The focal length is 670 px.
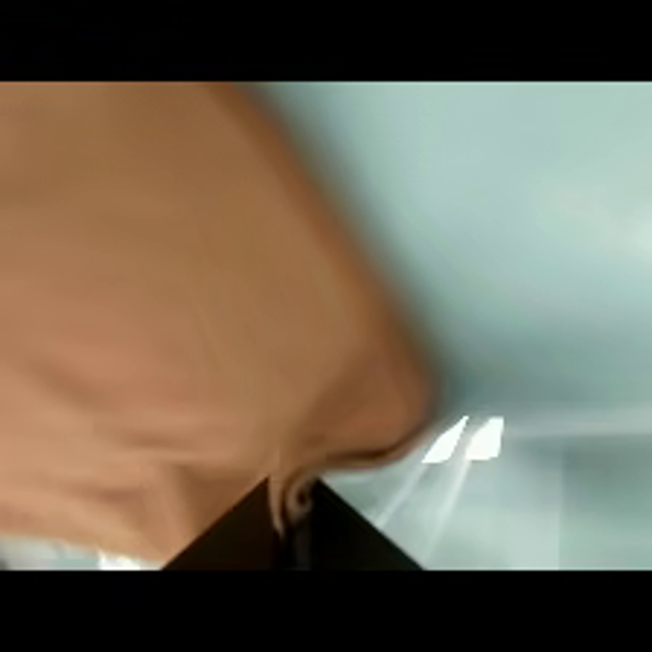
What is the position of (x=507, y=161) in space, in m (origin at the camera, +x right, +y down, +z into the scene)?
(0.039, -0.035, 0.115)

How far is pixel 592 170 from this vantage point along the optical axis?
0.355 ft

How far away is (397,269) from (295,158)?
3.2 cm

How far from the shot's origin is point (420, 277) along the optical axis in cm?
14.3

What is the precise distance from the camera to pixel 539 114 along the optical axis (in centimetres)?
10.8

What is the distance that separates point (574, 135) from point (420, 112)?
0.028 m

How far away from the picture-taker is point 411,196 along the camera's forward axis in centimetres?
13.3

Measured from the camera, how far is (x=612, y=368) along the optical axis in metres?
0.129

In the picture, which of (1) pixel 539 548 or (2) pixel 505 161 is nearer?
(2) pixel 505 161

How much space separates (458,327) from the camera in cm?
14.5

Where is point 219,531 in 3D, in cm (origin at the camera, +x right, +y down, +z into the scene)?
(-1.4, 3.8, 15.0)

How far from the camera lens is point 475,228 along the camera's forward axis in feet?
0.413

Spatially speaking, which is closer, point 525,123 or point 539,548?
point 525,123

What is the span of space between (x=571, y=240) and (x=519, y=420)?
48 millimetres

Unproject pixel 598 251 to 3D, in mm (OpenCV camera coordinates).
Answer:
(54, -19, 115)

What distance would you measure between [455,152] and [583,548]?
3.96 inches

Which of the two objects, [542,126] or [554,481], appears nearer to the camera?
[542,126]

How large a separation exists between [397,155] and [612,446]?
75mm

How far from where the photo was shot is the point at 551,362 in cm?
13.6

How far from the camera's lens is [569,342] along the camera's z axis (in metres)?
0.131
